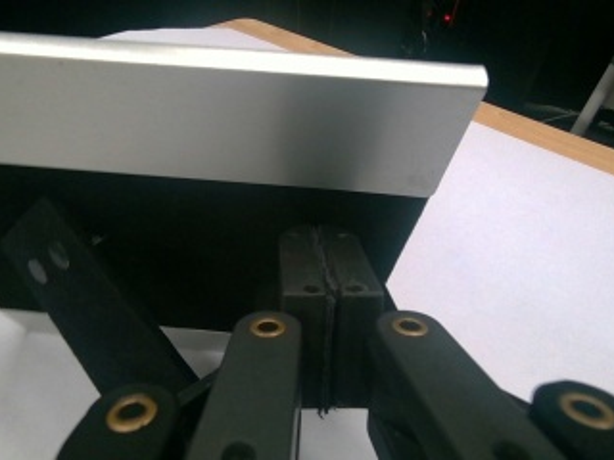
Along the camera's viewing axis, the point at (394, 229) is 10.7 centimeters out.
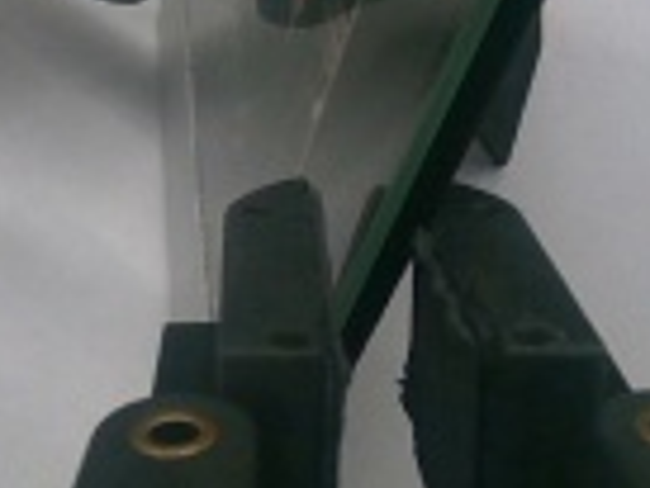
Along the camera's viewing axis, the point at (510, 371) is 7.6 centimeters out.
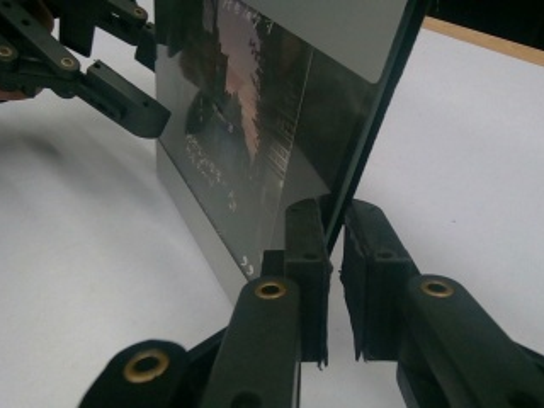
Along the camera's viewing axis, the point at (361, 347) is 8.2 centimeters out.
